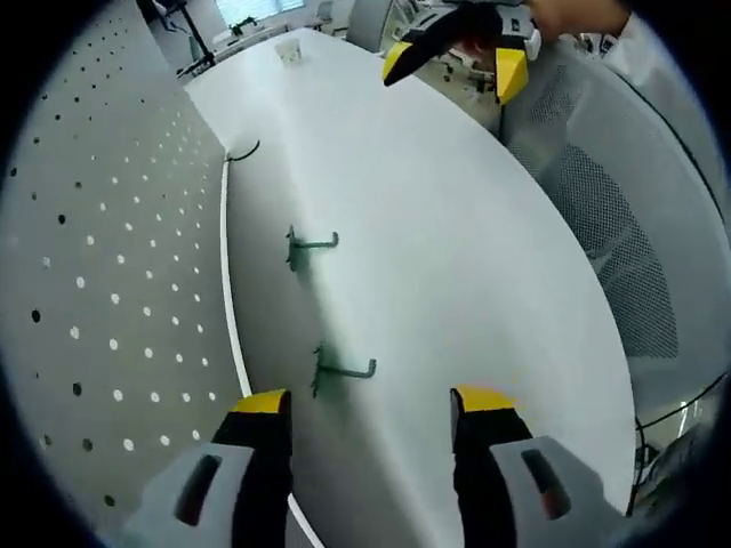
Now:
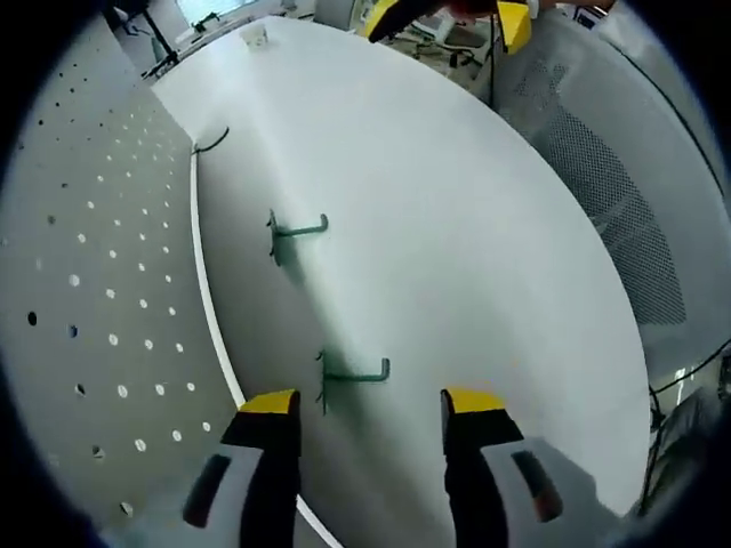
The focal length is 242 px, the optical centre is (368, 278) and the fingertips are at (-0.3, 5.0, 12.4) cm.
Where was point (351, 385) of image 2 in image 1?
[341, 378]
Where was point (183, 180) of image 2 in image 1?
[215, 188]
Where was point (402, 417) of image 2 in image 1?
[382, 412]
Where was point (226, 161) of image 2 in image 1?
[256, 173]
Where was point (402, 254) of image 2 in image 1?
[400, 270]
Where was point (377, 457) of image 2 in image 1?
[356, 445]
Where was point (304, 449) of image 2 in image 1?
[295, 447]
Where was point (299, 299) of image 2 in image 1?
[308, 303]
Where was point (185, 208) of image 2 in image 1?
[214, 218]
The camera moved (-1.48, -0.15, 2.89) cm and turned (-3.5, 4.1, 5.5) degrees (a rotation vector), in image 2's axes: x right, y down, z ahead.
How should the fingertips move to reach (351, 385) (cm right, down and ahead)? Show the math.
Same point in image 1: (341, 378)
Lens distortion: small
Without the rotation = (341, 378) rotated by (3.5, -4.1, -5.5) degrees = (333, 365)
Shift in y = 365 − 385 = -20 px
Pixels from centre = 365 − 278 = 87 px
Depth = (focal length × move down − pixels from centre × move ahead) ÷ shift = (242 × (-0.15) − 87 × 2.89) ÷ (-20) = (-36.3 − 251.43) ÷ (-20) = -287.73 ÷ (-20) = 14.4 cm
Right of the camera ≈ -1.1 cm
Down from the camera ≈ 6.8 cm
Offset = (right, down, depth) − fingertips = (-1.1, 6.8, 14.4) − (-0.3, 5.0, 12.4) = (-0.8, 1.8, 2.0) cm
Would closing now pinch that exact spot? no
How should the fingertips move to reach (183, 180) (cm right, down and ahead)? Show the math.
Same point in image 1: (215, 188)
Lens distortion: too large to triangulate
Estimated depth ≈ 18.9 cm
Right of the camera ≈ -20.1 cm
Down from the camera ≈ -10.6 cm
Offset = (right, down, depth) − fingertips = (-20.1, -10.6, 18.9) − (-0.3, 5.0, 12.4) = (-19.8, -15.6, 6.5) cm
Would closing now pinch that exact spot? no
